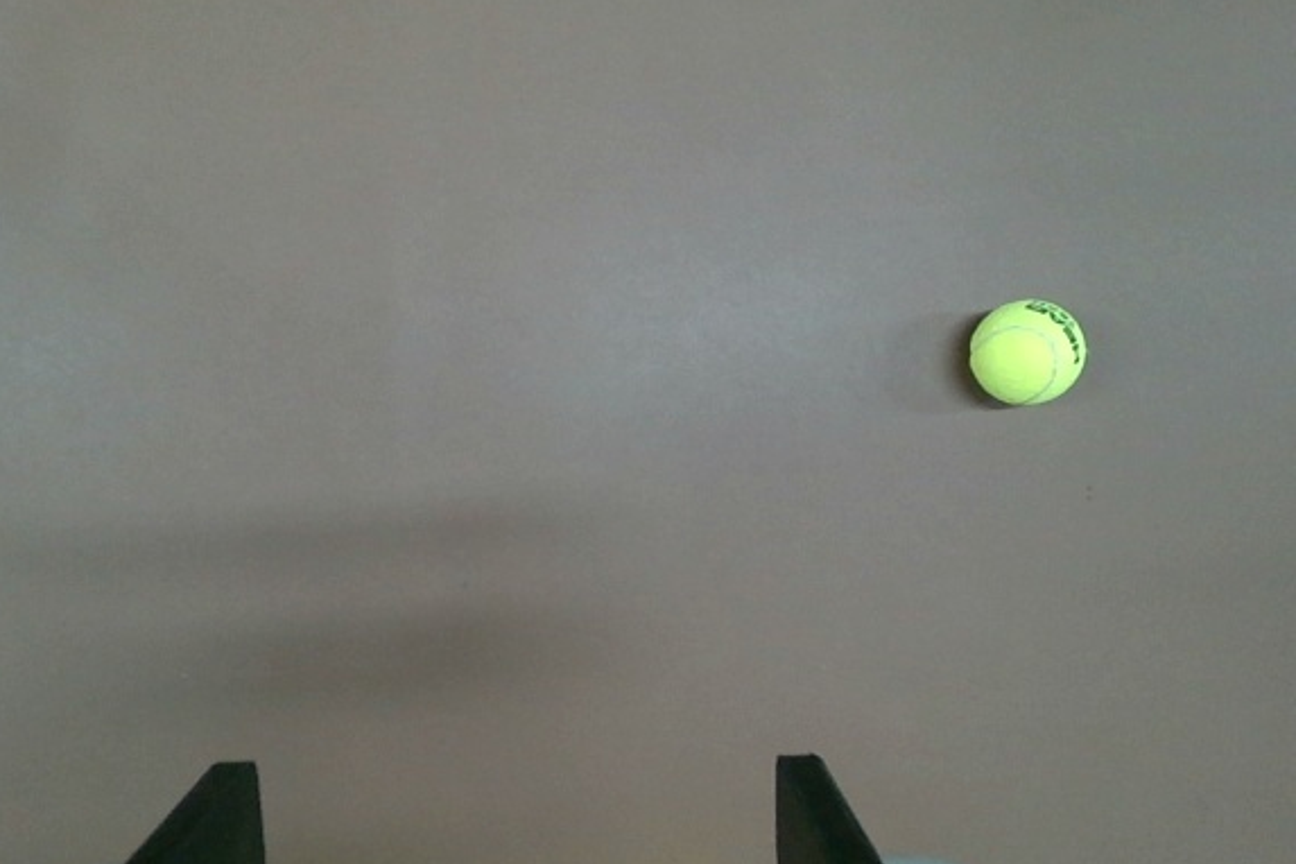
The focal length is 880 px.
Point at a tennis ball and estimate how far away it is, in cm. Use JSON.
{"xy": [1027, 347], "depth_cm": 53.3}
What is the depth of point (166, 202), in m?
0.58
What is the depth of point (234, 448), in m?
0.60
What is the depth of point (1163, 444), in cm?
59.2
